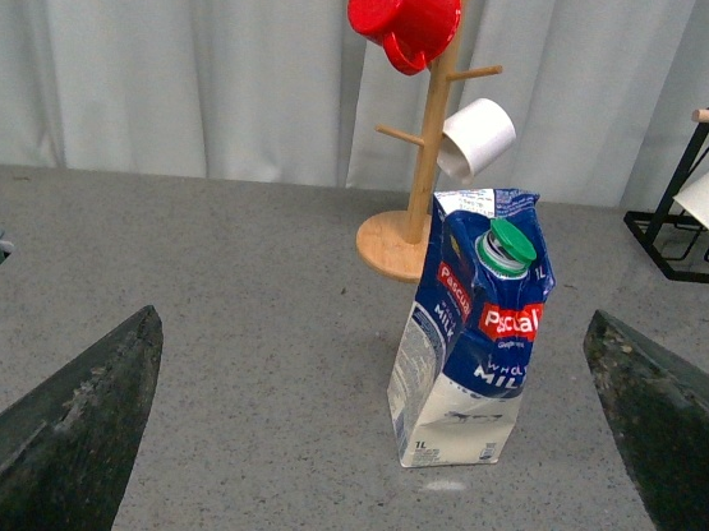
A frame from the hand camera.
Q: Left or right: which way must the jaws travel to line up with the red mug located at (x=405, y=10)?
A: Right, no doubt.
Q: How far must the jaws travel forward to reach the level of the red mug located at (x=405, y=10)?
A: Roughly 0.347 m.
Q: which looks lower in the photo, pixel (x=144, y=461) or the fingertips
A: In the photo, pixel (x=144, y=461) appears lower than the fingertips.
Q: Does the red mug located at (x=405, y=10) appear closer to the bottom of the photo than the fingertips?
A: No.
